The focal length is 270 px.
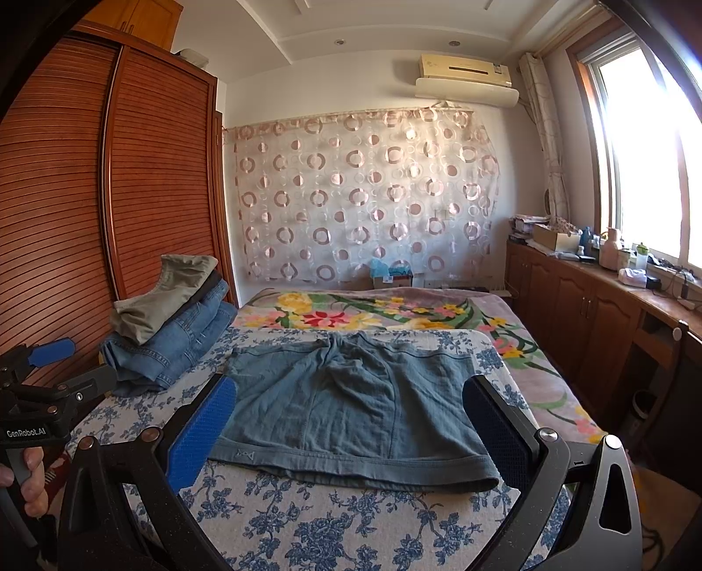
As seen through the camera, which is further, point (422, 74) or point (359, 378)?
point (422, 74)

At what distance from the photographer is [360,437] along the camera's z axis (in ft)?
0.877

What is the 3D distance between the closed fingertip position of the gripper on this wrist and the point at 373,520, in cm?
15.2

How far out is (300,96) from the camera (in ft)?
6.178

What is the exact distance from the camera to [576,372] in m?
1.071

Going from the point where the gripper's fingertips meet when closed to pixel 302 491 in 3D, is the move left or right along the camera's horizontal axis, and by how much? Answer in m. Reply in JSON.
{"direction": "left", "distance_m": 0.042}

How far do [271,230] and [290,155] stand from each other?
68.6cm

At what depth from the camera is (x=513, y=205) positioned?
1895 mm

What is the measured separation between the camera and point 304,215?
2195 millimetres

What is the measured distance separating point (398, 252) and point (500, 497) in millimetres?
2125

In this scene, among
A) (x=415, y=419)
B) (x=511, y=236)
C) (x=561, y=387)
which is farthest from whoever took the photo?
(x=511, y=236)

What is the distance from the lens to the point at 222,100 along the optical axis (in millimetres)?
1917

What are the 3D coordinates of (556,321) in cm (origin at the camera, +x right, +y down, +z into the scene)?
(129.0, 11.9, 131.7)

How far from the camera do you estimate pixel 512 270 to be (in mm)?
1940

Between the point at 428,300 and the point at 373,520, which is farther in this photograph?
the point at 428,300

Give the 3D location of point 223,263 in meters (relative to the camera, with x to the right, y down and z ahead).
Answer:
(-0.729, -0.229, 1.481)

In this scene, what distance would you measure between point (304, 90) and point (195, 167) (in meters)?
1.434

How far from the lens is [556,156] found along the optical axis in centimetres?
140.0

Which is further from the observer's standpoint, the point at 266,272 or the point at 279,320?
the point at 266,272

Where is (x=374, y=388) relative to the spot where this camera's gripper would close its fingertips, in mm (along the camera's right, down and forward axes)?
(34, 76, 214)

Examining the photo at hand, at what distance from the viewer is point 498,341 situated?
37.64 inches

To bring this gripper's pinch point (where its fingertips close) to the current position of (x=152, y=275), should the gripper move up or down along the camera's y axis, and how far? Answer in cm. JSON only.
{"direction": "up", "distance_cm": 15.0}

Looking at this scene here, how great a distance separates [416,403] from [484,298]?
130.0 cm

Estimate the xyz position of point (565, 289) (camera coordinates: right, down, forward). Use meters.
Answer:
(1.283, -0.074, 1.222)

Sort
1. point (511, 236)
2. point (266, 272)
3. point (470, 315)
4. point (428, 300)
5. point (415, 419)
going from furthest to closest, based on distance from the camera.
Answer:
1. point (266, 272)
2. point (511, 236)
3. point (428, 300)
4. point (470, 315)
5. point (415, 419)

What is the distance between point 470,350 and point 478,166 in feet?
6.712

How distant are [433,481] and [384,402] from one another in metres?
0.128
